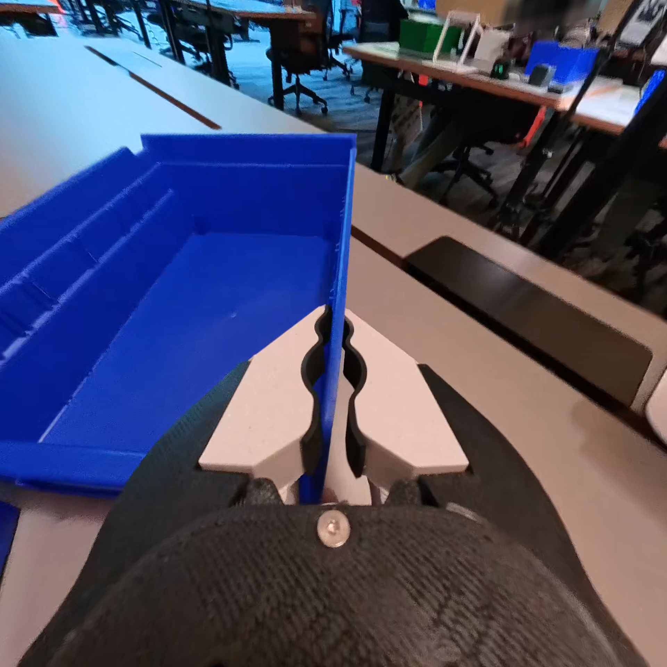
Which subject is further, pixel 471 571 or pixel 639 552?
pixel 639 552

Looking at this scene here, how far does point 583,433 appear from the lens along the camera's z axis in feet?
0.734

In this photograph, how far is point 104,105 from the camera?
1.806 ft

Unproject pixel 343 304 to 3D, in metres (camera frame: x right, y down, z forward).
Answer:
(0.004, -0.013, 0.130)

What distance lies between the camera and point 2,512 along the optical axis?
15.4 cm

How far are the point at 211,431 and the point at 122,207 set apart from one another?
26.5cm

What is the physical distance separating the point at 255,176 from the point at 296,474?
0.299 meters

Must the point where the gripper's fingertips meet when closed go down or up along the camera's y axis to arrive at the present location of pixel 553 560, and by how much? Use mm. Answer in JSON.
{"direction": "down", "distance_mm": 54}

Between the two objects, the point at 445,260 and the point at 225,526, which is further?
the point at 445,260

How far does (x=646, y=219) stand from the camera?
1571 mm

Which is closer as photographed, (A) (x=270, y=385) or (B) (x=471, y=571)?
(B) (x=471, y=571)

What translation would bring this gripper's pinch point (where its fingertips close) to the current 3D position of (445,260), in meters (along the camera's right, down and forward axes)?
(0.142, -0.078, 0.201)

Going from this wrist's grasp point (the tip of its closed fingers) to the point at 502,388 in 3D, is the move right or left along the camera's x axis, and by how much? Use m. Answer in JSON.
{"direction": "right", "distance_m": 0.147}

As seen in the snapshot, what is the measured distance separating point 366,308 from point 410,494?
24.2 centimetres

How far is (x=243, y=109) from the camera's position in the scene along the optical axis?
1.960 ft

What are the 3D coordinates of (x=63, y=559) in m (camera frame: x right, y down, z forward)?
(-0.147, 0.123, 0.152)

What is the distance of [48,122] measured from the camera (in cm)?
47.7

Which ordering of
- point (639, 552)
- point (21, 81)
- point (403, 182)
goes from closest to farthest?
point (639, 552), point (21, 81), point (403, 182)

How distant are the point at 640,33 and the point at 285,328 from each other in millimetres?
2501

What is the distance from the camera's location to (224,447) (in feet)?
0.221

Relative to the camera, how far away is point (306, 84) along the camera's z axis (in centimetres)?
389.2

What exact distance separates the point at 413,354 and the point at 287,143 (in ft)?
0.760

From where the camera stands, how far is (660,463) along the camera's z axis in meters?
0.213

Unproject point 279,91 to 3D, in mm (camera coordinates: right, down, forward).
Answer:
(-500, -2252, 2605)

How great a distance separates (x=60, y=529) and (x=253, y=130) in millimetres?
609

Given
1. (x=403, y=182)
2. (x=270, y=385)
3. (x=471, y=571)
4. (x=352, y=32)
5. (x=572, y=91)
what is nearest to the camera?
(x=471, y=571)

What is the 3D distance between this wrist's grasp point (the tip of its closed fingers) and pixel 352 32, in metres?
5.335
